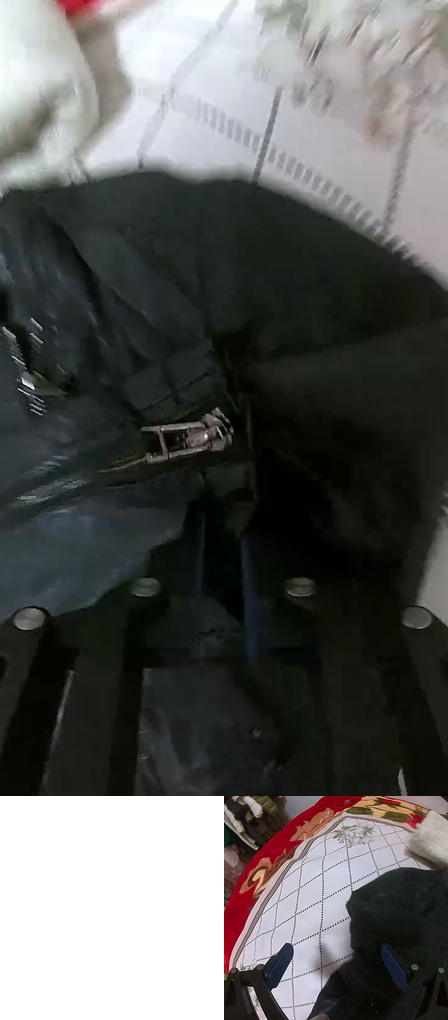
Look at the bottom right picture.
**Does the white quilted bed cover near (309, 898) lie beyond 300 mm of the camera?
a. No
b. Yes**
a

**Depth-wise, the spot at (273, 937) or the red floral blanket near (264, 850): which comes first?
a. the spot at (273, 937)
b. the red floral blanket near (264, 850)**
a

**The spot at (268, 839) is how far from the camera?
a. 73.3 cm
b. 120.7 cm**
b

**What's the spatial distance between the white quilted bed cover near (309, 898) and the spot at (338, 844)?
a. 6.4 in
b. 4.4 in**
a

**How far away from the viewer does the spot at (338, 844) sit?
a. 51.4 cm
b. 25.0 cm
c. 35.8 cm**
b

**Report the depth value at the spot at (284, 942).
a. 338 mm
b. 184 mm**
b

